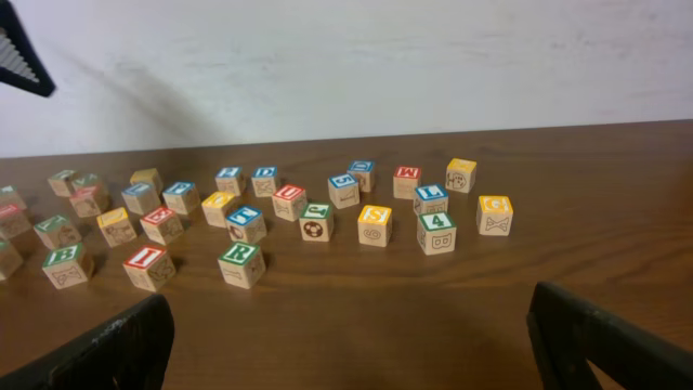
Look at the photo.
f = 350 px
Along the direction of approach, how far does the block seen at (242,261) lie ahead of the tips in centimetres? Number only.
=> 19.3
Quick check: fingertips to the cube seen at (376,215), along the approach axis, how far in centimetres? Number only.
=> 25.0
left or right to line up w/ the cube seen at (376,215)?
=> right
